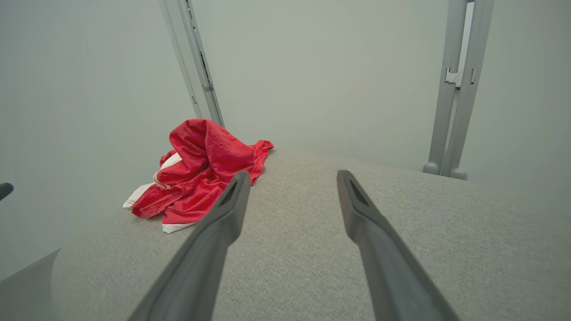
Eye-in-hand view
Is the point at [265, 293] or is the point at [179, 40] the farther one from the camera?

The point at [179, 40]

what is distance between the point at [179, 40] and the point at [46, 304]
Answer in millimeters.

1043 millimetres

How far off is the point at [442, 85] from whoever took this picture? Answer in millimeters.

564 millimetres

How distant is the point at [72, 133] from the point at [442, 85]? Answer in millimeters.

1195 millimetres

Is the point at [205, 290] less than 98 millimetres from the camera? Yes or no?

Yes

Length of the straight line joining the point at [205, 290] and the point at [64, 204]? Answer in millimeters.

1077 millimetres

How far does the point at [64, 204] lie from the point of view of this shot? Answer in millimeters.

782 millimetres

